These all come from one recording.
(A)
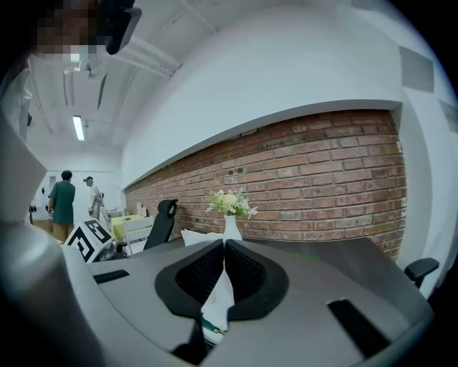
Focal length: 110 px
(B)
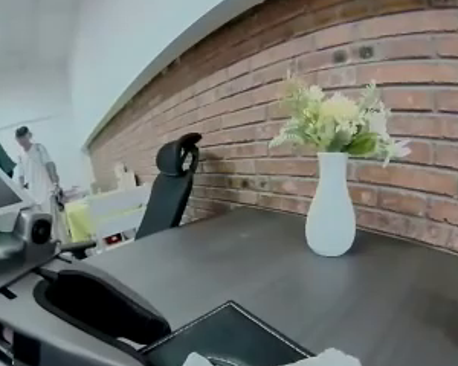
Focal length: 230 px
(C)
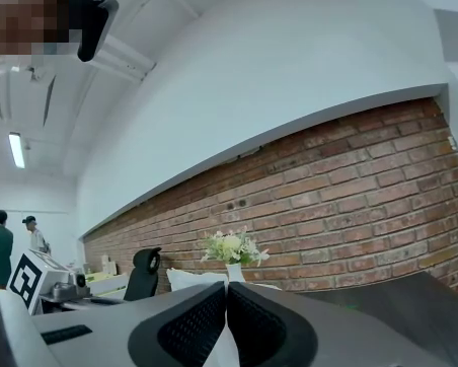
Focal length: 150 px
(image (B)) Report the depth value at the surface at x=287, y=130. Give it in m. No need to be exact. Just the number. 0.48
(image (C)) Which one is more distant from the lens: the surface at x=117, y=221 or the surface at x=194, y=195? surface at x=117, y=221
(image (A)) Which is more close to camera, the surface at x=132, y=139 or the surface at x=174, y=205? surface at x=174, y=205
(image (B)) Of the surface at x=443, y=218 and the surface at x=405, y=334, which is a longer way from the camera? surface at x=443, y=218
